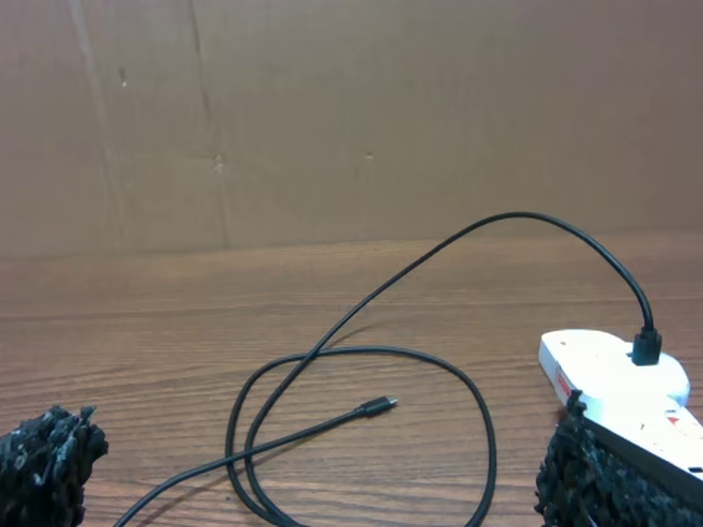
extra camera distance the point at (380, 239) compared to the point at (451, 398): 11.0 in.
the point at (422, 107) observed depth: 22.6 in.
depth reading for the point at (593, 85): 22.2 in.
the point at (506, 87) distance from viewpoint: 22.2 in.
